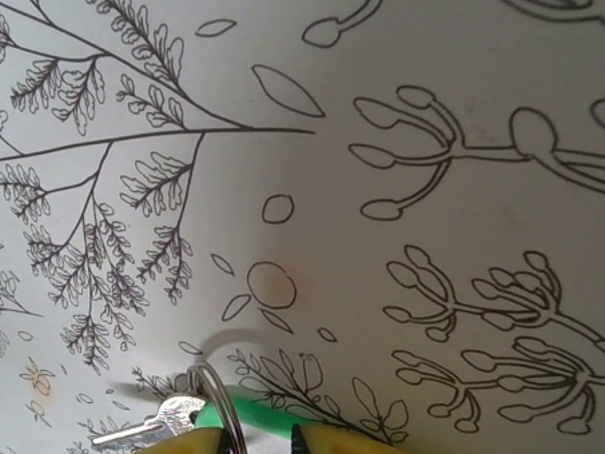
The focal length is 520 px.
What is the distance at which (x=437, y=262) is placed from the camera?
6.9 cm

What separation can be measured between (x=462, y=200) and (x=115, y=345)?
0.083m

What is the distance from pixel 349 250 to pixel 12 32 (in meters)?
0.070

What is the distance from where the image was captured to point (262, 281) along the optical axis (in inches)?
3.32

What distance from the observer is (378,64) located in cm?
6.2

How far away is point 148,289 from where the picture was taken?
3.89 inches

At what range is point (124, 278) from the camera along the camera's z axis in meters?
0.101

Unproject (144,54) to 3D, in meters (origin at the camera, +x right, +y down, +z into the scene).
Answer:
(-0.024, -0.026, 0.077)

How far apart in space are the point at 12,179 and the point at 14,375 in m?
0.072

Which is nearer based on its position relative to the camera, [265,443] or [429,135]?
[429,135]

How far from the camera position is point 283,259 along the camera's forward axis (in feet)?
0.264

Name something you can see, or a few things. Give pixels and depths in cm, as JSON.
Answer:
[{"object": "green-headed key", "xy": [255, 414], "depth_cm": 9.7}, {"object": "small silver key", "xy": [146, 427], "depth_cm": 12.0}]

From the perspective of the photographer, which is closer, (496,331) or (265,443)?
(496,331)

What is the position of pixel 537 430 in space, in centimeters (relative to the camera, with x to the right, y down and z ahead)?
(3.2, 2.8, 7.2)

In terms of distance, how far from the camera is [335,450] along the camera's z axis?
79 mm

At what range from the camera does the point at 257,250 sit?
0.082 meters

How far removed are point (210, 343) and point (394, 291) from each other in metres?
0.040
